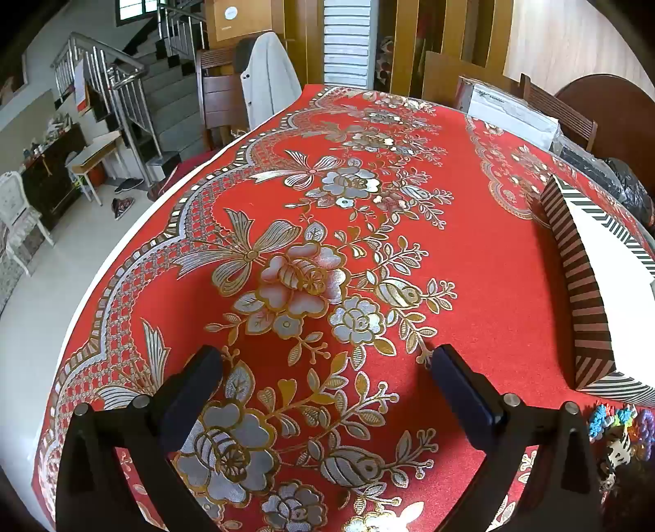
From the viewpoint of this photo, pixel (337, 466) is 8.4cm away.
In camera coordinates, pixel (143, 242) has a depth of 16.3cm.
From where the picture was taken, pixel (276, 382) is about 10.7cm away.
